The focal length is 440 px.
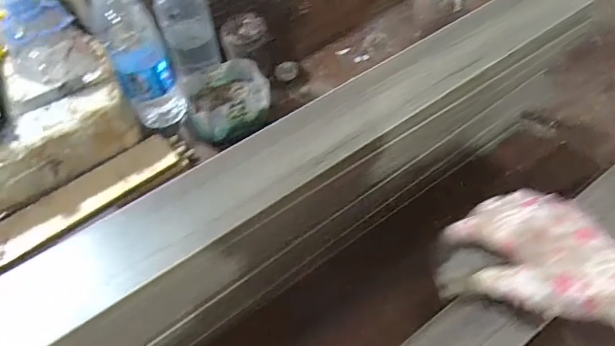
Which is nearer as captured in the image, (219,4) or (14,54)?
(14,54)

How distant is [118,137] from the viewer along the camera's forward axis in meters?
0.525

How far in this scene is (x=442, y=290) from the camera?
0.388 metres

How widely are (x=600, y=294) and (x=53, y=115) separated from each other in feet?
1.700

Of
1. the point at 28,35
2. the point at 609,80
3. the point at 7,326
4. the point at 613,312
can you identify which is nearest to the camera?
the point at 613,312

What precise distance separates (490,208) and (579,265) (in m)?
0.087

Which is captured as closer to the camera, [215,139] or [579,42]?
[215,139]

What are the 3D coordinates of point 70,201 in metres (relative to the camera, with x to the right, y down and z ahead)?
(-0.285, 0.034, 0.532)

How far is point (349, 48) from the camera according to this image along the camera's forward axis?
0.688m

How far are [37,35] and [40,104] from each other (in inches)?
3.42

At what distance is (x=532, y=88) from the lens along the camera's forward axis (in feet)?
2.075

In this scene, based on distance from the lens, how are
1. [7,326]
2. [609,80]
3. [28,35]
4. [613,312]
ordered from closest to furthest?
[613,312]
[7,326]
[28,35]
[609,80]

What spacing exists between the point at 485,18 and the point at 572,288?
228 millimetres

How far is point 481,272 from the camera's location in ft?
1.174

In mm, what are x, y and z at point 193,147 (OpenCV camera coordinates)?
(-152, -33, 589)

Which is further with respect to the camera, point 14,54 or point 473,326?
point 14,54

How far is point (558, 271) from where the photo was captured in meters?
0.308

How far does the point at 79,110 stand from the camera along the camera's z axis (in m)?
0.485

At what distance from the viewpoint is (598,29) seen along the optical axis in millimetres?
698

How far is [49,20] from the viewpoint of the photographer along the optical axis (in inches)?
20.22

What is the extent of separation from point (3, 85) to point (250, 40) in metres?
0.300

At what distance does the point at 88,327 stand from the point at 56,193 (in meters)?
0.303

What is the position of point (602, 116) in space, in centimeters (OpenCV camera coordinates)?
(40.1, -7.7, 60.3)
